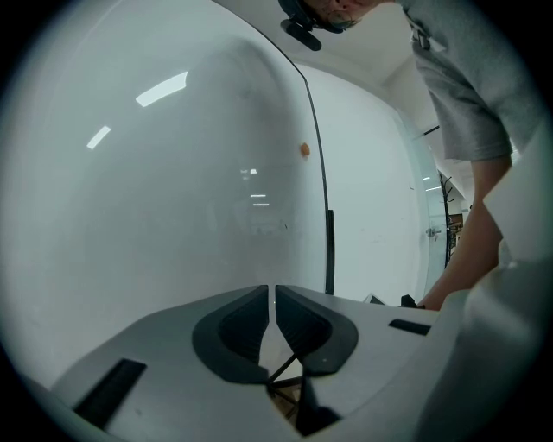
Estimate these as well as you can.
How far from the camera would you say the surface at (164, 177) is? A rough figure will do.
about 8 cm
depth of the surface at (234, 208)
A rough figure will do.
about 13 cm
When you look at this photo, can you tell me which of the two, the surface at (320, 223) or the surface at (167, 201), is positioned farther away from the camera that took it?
the surface at (320, 223)
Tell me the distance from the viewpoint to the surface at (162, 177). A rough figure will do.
about 8 cm
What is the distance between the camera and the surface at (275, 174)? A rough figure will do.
about 18 cm
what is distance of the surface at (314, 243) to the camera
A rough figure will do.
about 28 cm
